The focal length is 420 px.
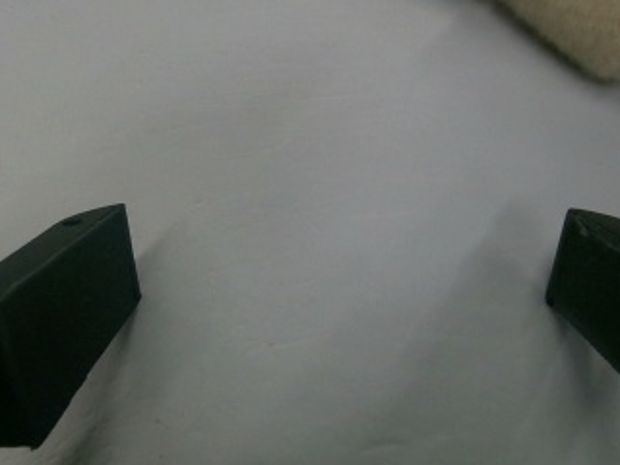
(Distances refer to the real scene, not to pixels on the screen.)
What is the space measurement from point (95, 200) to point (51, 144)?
0.022m

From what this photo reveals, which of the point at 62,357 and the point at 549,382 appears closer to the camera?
the point at 62,357

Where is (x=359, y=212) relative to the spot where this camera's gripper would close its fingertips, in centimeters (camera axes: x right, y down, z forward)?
(0.0, -1.1, -0.9)

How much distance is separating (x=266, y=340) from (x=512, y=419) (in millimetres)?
53

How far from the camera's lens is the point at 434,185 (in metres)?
0.106

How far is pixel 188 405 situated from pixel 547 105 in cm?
12.0

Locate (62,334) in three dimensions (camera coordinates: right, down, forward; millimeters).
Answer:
(-38, 16, 64)

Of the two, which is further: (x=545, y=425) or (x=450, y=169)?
(x=450, y=169)

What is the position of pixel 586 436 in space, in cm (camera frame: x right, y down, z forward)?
(5.5, 4.1, 8.3)

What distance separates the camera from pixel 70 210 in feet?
0.336

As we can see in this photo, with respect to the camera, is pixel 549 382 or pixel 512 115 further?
pixel 512 115

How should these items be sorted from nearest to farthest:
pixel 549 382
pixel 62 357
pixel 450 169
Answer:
pixel 62 357, pixel 549 382, pixel 450 169

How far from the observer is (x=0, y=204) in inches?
4.04

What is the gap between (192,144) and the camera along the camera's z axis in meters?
0.110

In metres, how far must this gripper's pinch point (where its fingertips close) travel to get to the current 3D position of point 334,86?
0.049

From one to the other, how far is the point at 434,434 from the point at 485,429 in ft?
0.034

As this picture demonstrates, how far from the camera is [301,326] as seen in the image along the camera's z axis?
91 millimetres

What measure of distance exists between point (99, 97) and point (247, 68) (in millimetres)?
42

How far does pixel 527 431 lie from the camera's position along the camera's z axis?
3.28 inches

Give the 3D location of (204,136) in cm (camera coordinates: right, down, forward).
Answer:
(-2.8, -2.5, 11.1)

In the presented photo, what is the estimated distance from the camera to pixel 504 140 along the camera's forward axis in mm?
112

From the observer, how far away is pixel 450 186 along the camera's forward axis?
106mm

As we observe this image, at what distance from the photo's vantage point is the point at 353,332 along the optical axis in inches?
3.59

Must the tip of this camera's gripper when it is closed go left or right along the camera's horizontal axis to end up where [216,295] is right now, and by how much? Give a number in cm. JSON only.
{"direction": "left", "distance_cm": 3.3}

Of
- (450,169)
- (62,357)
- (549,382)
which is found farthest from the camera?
(450,169)

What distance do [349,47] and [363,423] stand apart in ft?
0.335

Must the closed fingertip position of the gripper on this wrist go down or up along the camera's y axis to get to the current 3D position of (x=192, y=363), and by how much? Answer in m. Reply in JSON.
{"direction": "down", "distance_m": 0.021}
